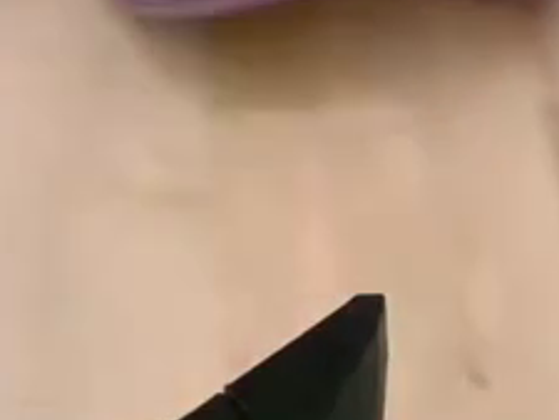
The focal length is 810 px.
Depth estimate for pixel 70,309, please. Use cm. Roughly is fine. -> Around 29 cm.
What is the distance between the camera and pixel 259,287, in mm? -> Depth: 296 mm.
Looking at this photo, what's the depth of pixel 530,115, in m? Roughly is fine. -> Pixel 530,115 sits about 0.33 m away.
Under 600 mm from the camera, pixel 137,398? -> Yep
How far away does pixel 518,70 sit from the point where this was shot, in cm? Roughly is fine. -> Its depth is about 34 cm.
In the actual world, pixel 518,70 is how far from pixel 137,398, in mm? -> approx 204 mm
